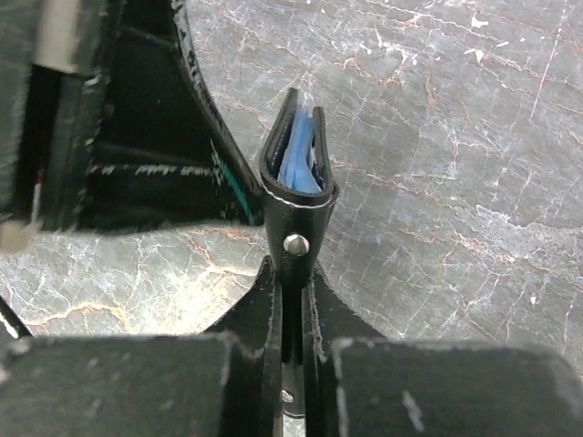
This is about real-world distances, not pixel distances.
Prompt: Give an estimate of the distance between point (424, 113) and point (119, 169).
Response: 7.7 in

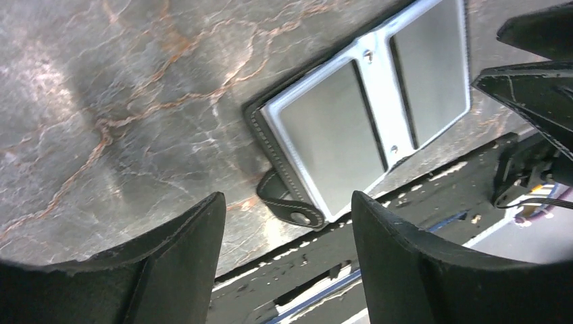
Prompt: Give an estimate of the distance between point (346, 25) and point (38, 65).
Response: 5.4 in

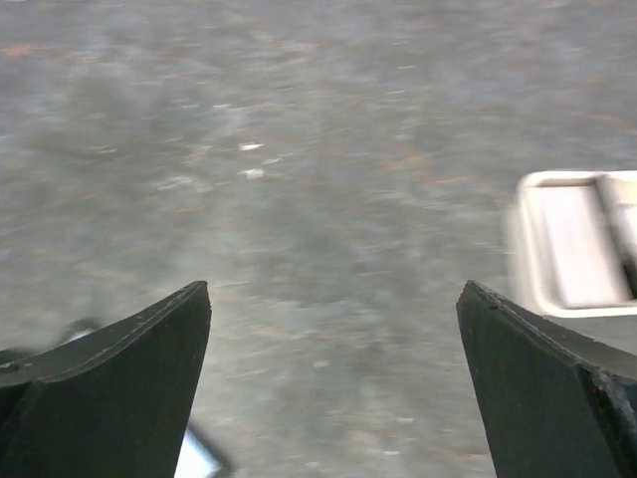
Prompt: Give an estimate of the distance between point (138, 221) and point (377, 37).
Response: 10.3 in

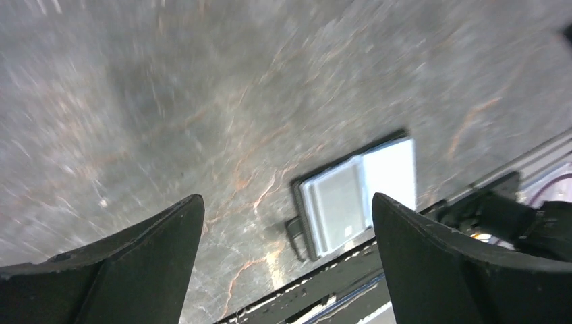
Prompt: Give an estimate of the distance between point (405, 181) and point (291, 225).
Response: 5.7 in

